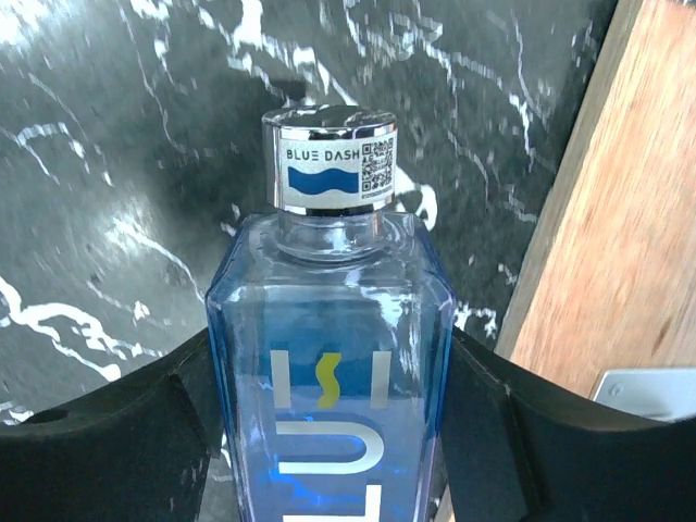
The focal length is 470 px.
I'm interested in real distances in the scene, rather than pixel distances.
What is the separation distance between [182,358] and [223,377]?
11mm

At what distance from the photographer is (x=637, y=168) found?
211 millimetres

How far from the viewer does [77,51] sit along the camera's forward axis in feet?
0.491

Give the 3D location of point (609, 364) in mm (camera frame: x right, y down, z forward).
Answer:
(143, 57, 259)

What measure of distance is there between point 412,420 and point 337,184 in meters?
0.061

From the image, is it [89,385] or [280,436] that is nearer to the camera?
[280,436]

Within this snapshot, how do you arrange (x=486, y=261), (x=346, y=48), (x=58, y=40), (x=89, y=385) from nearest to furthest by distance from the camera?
(x=58, y=40) → (x=346, y=48) → (x=89, y=385) → (x=486, y=261)

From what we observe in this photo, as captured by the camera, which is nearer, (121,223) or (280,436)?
(280,436)

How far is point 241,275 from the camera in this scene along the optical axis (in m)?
0.109

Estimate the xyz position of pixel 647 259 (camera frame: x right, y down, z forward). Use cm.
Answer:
(14.9, -0.1, 23.6)

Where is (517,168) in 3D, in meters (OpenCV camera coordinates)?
(0.075, -0.041, 0.210)

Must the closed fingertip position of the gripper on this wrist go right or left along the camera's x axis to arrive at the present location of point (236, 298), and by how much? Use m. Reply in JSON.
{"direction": "left", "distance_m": 0.020}

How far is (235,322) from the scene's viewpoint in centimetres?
10.5

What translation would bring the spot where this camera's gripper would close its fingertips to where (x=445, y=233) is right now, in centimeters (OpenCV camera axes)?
(4.8, -3.3, 6.4)

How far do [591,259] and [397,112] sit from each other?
0.389ft

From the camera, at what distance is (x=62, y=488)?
49 mm

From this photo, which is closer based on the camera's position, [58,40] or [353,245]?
[353,245]

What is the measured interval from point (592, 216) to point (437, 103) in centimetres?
9.0

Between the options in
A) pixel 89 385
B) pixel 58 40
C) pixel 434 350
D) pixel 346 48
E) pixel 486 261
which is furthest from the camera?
pixel 486 261

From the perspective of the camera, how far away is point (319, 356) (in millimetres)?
108

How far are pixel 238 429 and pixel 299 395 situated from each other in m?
0.018

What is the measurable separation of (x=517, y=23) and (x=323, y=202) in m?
0.130

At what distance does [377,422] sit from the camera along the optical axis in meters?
0.116

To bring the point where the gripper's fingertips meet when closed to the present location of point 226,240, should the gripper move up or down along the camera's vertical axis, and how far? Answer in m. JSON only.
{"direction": "up", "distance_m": 0.029}

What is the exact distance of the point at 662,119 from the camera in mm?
204

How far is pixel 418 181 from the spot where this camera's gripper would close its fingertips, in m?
0.082

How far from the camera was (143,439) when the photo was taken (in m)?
0.061
